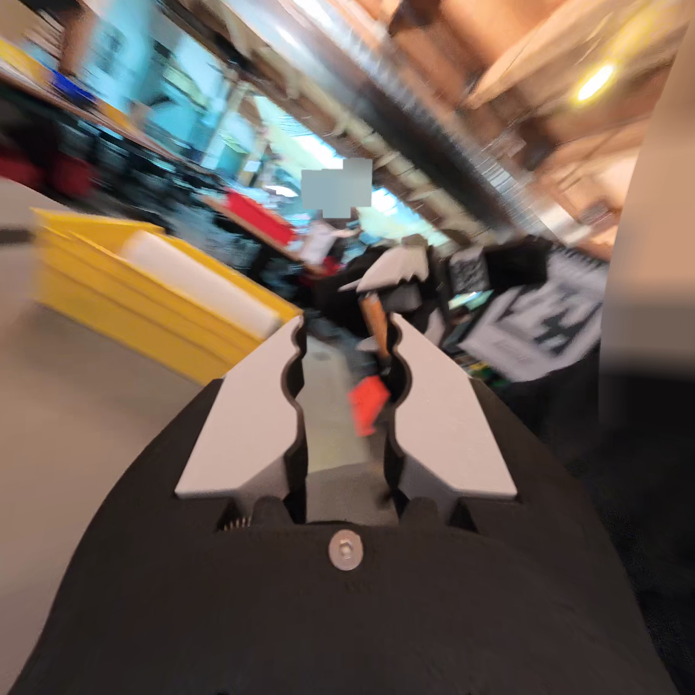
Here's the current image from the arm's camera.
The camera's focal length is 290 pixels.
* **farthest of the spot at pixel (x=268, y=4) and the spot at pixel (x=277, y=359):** the spot at pixel (x=268, y=4)
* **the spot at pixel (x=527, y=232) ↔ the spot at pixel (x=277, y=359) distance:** 5.11 m
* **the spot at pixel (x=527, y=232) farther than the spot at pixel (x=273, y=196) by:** 0.77 m
